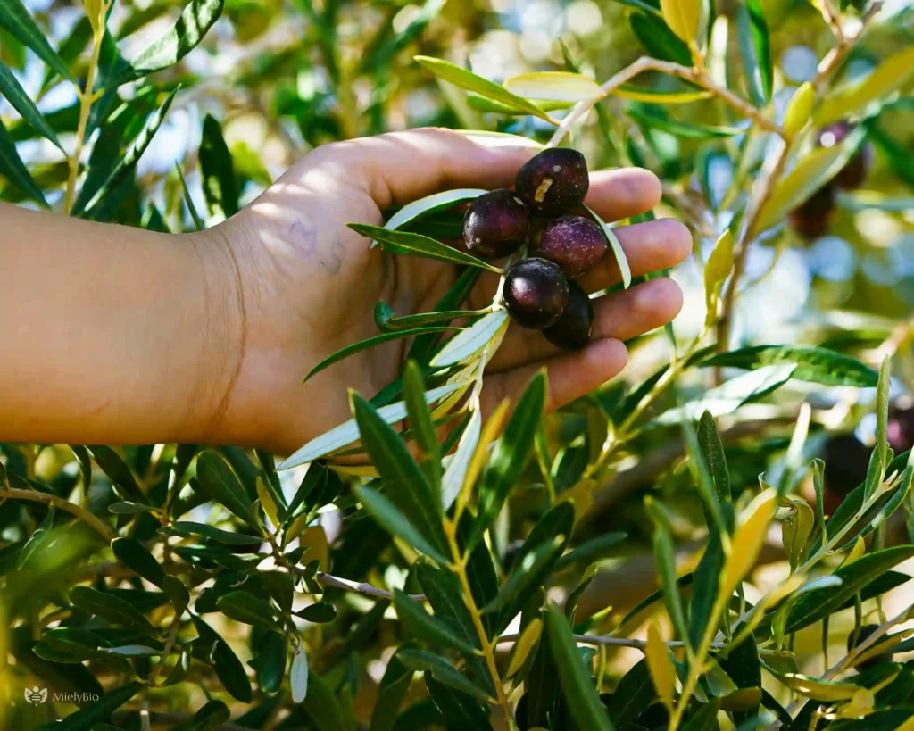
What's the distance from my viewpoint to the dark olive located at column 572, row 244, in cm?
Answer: 41.0 centimeters
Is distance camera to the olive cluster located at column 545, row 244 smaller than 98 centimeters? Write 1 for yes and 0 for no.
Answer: 1
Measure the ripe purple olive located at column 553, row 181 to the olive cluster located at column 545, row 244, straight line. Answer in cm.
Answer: 1.9 centimeters
